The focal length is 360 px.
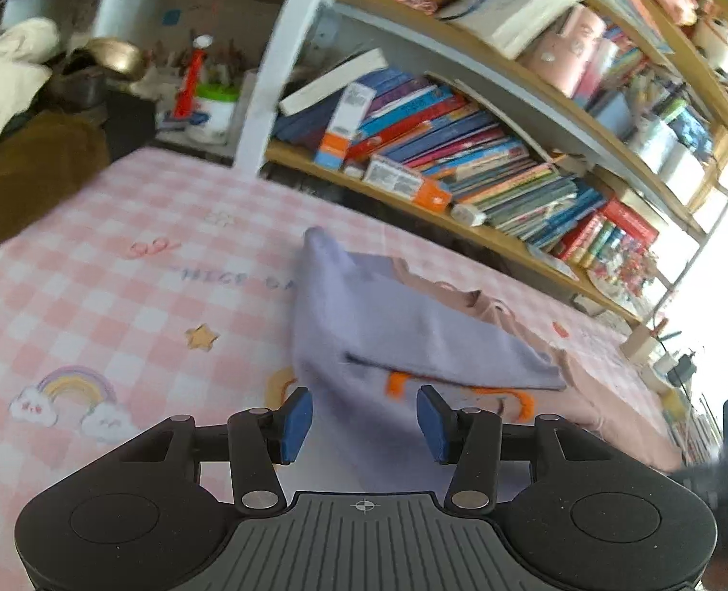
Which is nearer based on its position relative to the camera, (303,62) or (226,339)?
(226,339)

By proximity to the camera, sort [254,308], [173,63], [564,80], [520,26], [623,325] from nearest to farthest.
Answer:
1. [254,308]
2. [520,26]
3. [564,80]
4. [173,63]
5. [623,325]

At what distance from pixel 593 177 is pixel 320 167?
62.3 cm

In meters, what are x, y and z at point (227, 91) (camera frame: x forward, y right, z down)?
(0.523, -0.238, -0.359)

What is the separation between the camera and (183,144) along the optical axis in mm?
541

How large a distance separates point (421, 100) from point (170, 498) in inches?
24.18

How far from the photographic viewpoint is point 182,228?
0.357 m

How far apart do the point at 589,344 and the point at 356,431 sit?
1.742ft

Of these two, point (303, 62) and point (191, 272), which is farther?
point (303, 62)

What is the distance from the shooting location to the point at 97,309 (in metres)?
0.234

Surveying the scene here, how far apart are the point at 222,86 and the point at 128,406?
0.584 meters

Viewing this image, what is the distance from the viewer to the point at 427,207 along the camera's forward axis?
58.4 cm

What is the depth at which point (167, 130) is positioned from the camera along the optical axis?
53.9 centimetres

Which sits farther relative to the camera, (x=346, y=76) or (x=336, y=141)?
(x=336, y=141)

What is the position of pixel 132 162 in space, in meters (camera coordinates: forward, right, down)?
(0.423, -0.342, -0.200)

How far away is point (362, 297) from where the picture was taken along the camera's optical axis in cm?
36.3

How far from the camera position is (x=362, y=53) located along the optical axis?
43.5cm

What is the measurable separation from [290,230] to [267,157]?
17.8cm

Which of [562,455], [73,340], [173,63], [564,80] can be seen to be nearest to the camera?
[562,455]

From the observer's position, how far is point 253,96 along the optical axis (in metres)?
0.449

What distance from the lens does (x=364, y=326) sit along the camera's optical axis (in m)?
0.332

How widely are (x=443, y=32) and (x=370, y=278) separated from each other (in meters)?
0.379

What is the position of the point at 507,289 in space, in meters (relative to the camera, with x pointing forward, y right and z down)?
(0.569, 0.241, -0.011)
